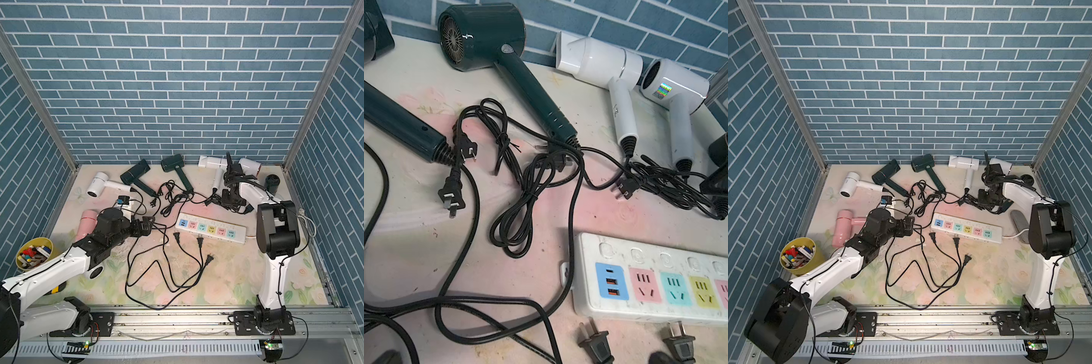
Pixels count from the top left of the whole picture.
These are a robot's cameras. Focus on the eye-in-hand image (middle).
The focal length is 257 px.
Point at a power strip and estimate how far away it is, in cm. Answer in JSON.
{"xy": [684, 316], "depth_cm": 26.5}
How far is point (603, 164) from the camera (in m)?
0.384
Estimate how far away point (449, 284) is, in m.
0.231
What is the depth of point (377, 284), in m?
0.211
